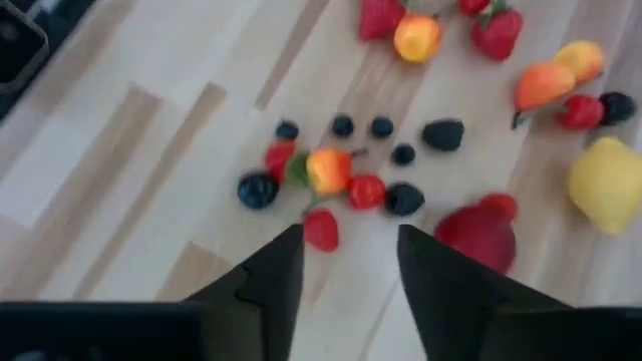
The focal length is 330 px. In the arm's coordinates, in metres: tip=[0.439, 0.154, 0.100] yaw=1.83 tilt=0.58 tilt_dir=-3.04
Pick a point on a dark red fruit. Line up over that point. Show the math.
Dark red fruit: at (480, 233)
Going straight down, the gripper lands at: (324, 245)
Gap right in the picture ≈ 0.088 m
Gap up in the picture ≈ 0.007 m
Picture right, in the arm's axes = (cos(yaw), sin(yaw)) = (cos(1.83), sin(1.83)) = (-0.256, 0.967)
Picture up, in the arm's axes = (-sin(yaw), cos(yaw)) = (-0.967, -0.256)
Move = gap right × picture right + gap up × picture up = 0.088 × (-0.256, 0.967) + 0.007 × (-0.967, -0.256) = (-0.029, 0.083) m
New position = tip + move = (0.439, 0.154) + (-0.029, 0.083) = (0.410, 0.237) m
Length of the move = √((-0.029)² + 0.083²) = 0.088 m
Already lined up (within 0.02 m)? 0.088 ≥ 0.02, so no
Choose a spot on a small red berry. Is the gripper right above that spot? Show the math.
Small red berry: at (321, 230)
Going straight down, the gripper lands at: (324, 245)
Gap right in the picture ≈ -0.002 m
Gap up in the picture ≈ 0.009 m
Picture right, in the arm's axes = (cos(yaw), sin(yaw)) = (cos(1.83), sin(1.83)) = (-0.256, 0.967)
Picture up, in the arm's axes = (-sin(yaw), cos(yaw)) = (-0.967, -0.256)
Move = gap right × picture right + gap up × picture up = -0.002 × (-0.256, 0.967) + 0.009 × (-0.967, -0.256) = (-0.008, -0.004) m
New position = tip + move = (0.439, 0.154) + (-0.008, -0.004) = (0.431, 0.150) m
Length of the move = √((-0.008)² + (-0.004)²) = 0.009 m
Lined up (within 0.02 m)? 0.009 < 0.02, so yes
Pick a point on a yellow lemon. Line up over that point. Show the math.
Yellow lemon: at (609, 183)
Going straight down, the gripper lands at: (324, 245)
Gap right in the picture ≈ 0.180 m
Gap up in the picture ≈ 0.039 m
Picture right, in the arm's axes = (cos(yaw), sin(yaw)) = (cos(1.83), sin(1.83)) = (-0.256, 0.967)
Picture up, in the arm's axes = (-sin(yaw), cos(yaw)) = (-0.967, -0.256)
Move = gap right × picture right + gap up × picture up = 0.180 × (-0.256, 0.967) + 0.039 × (-0.967, -0.256) = (-0.084, 0.164) m
New position = tip + move = (0.439, 0.154) + (-0.084, 0.164) = (0.355, 0.318) m
Length of the move = √((-0.084)² + 0.164²) = 0.184 m
Already lined up (within 0.02 m)? 0.184 ≥ 0.02, so no
